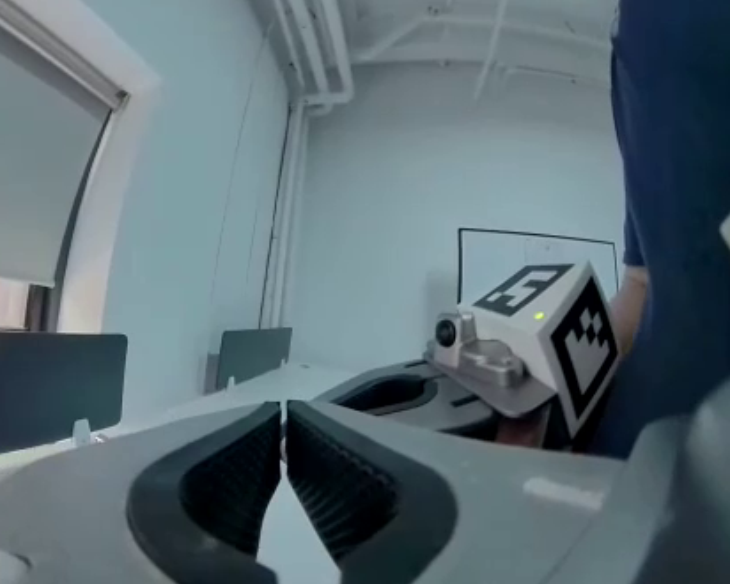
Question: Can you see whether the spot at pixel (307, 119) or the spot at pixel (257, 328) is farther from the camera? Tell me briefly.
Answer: The spot at pixel (307, 119), by depth.

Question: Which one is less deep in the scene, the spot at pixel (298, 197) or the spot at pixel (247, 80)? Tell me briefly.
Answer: It looks like the spot at pixel (247, 80) is nearer.

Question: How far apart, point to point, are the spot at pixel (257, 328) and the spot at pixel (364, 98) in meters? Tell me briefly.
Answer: Roughly 2.12 meters in a straight line.

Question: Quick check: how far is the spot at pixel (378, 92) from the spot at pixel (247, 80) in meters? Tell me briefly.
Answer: I get 1.42 meters.

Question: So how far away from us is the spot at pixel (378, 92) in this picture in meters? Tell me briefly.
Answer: 2.06 meters from the camera.

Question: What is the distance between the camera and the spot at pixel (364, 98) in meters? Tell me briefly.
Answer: The camera is 2.05 meters from the spot at pixel (364, 98).

